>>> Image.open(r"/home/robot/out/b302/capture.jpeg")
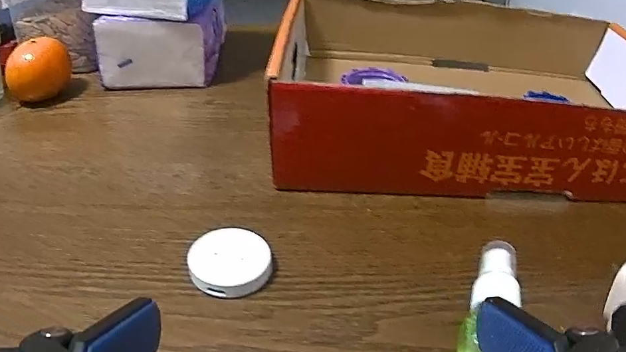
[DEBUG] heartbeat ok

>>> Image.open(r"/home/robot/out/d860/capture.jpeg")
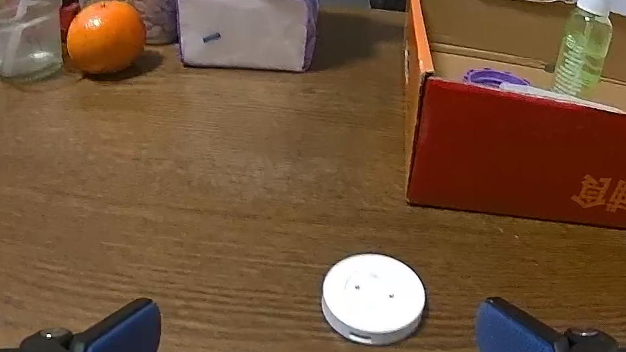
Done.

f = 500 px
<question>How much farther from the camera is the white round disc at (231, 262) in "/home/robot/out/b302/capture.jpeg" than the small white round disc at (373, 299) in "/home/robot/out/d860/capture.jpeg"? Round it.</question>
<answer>5 cm</answer>
